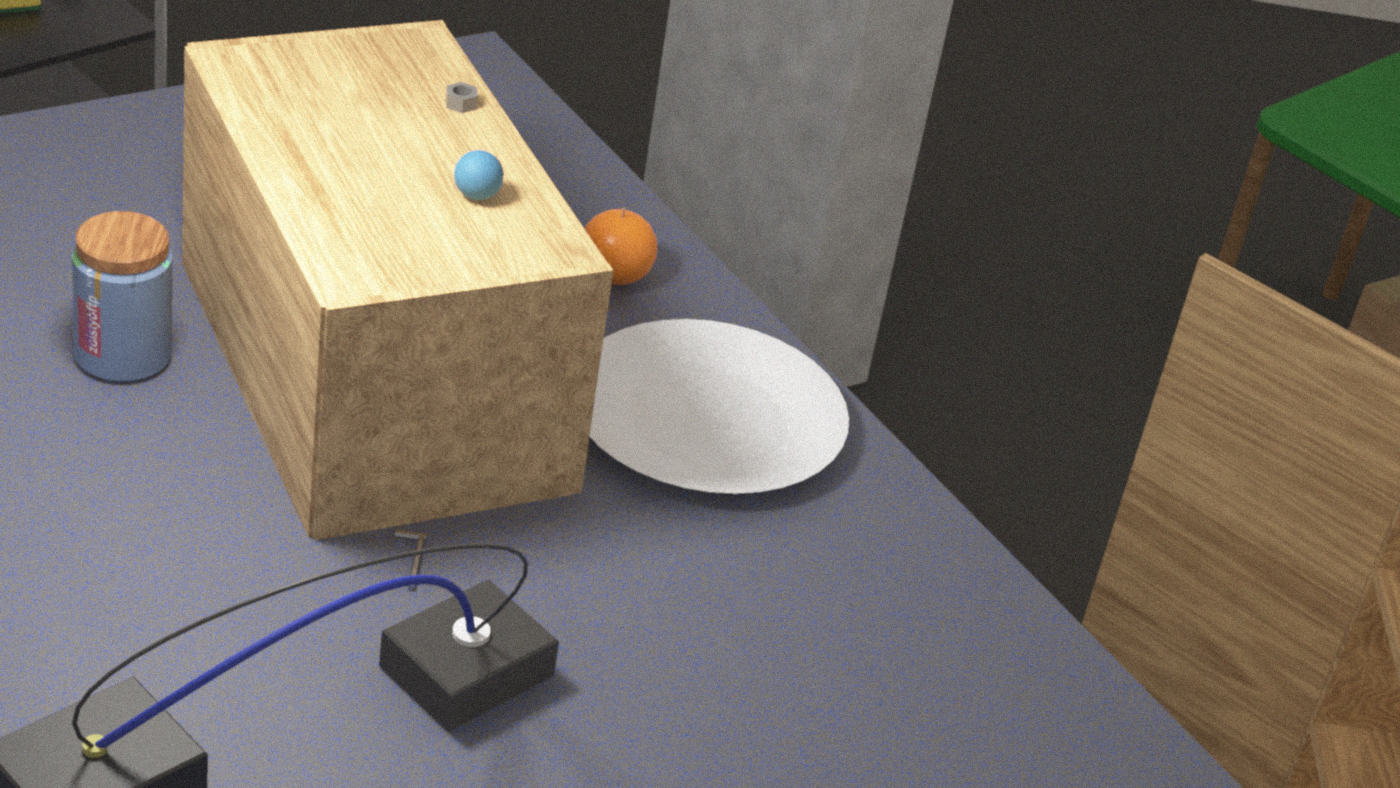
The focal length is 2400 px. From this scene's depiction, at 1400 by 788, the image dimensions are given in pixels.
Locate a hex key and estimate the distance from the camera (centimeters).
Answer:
(419,545), 191.7 centimeters

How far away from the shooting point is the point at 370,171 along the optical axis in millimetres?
1934

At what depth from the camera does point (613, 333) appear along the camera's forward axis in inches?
84.95

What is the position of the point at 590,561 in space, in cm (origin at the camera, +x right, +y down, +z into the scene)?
(-8.8, 13.5, 193.9)

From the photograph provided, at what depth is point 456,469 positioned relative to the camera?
193.0 cm

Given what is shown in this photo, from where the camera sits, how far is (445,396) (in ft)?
6.158

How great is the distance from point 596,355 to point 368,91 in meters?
0.321

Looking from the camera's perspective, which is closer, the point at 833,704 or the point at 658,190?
the point at 833,704

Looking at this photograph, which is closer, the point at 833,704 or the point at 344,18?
the point at 833,704

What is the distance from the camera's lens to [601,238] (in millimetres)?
2213

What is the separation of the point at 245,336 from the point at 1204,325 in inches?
46.16

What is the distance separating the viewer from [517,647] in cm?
179.0

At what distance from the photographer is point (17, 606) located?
5.929 ft

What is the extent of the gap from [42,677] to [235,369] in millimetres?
387

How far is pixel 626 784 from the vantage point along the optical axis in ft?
5.741

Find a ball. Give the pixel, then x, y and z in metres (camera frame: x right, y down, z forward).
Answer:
(478, 175), at (-0.175, -0.172, 1.895)

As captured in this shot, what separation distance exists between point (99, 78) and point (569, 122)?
5.930 ft

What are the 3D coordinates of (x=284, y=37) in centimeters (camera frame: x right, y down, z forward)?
(-36.0, -30.9, 208.2)

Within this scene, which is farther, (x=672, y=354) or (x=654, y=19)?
(x=654, y=19)
